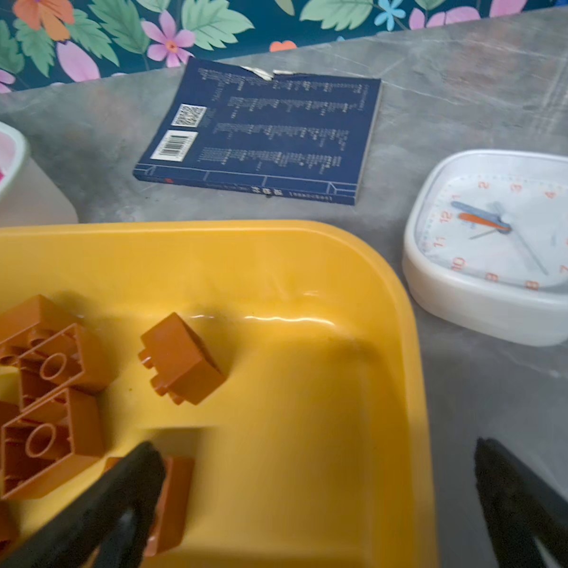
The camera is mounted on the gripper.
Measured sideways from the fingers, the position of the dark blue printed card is 4.2 centimetres left.
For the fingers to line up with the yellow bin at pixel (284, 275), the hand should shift 1.7 centimetres left.
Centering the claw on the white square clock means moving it 9.3 centimetres right and 3.7 centimetres up.
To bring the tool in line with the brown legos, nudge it left.
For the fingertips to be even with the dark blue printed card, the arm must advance 23.0 centimetres.
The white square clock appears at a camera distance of 15.1 centimetres.
